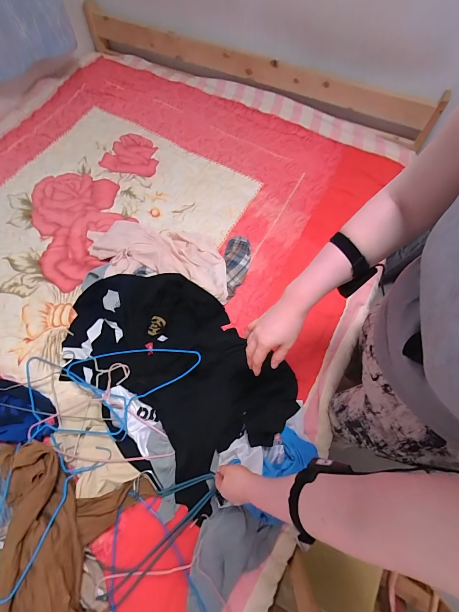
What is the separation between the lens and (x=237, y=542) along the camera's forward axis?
2.241ft

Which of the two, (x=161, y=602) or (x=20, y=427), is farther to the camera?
(x=20, y=427)

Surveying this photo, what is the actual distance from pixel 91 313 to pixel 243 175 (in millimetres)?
839

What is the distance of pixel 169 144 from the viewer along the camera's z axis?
51.46 inches

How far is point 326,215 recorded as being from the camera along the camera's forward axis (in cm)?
115.3

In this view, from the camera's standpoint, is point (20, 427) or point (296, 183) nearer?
point (20, 427)

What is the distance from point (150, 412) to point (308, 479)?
46.2 centimetres

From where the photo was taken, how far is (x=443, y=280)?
0.277m

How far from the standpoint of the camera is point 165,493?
728mm

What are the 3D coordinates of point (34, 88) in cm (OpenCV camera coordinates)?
(-87.4, -97.5, 130.1)

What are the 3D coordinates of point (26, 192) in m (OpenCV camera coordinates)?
(-0.835, -0.468, 1.193)

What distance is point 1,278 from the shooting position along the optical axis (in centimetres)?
99.5

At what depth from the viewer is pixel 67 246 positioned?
1.066 meters

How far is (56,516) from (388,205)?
0.885 metres

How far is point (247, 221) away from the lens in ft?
3.697

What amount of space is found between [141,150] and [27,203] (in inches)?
20.41

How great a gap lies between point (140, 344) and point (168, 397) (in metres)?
0.185

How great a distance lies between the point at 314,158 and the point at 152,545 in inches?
57.75

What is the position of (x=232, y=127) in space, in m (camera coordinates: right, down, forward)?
(0.012, -0.831, 1.347)

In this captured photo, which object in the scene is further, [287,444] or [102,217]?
[102,217]

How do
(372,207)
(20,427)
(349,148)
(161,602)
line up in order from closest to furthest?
(372,207)
(161,602)
(20,427)
(349,148)

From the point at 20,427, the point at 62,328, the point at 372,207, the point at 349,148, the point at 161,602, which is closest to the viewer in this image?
the point at 372,207

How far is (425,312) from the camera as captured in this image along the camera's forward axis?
0.304 meters
